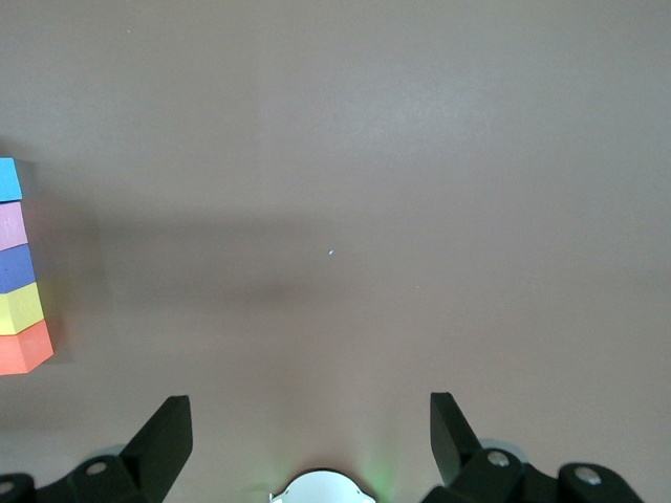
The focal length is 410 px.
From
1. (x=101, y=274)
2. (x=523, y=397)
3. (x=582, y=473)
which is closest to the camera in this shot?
(x=582, y=473)

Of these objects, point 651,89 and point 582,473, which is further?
point 651,89

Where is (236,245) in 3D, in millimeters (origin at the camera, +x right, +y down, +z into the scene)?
(-154, -11, 616)

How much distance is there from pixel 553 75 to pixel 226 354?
0.640 metres

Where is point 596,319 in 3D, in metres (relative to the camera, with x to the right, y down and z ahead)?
(0.413, 0.106, 0.645)

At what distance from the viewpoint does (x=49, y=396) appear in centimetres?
67.8

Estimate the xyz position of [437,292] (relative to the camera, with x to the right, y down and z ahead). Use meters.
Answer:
(0.156, 0.062, 0.634)

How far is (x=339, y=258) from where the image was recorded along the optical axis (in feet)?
2.038

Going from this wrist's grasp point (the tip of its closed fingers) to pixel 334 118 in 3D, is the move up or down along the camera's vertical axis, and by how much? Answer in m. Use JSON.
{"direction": "up", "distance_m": 0.249}

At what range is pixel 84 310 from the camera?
64.0 cm

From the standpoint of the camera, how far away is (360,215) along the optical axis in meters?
0.605

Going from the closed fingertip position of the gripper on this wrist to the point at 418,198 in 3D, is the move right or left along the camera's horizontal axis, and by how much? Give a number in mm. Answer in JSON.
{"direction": "right", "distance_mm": 130}

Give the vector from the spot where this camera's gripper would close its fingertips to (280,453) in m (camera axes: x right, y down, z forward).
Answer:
(-0.090, 0.290, 0.540)

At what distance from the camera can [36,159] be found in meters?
0.584

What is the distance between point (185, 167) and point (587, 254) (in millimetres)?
620

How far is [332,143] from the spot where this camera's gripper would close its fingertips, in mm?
470

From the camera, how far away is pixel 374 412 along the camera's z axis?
0.685 m

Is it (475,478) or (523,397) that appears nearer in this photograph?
(475,478)

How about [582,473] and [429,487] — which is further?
[429,487]

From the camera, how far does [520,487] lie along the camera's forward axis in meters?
0.097

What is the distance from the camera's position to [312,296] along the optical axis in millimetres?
636

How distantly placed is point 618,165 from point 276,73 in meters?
0.510

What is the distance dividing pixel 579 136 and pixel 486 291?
0.856 ft

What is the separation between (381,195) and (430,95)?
154 mm

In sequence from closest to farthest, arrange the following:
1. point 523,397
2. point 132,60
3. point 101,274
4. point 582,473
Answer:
1. point 582,473
2. point 132,60
3. point 101,274
4. point 523,397

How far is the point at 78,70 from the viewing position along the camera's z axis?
21.91 inches

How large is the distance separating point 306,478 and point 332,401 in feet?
0.482
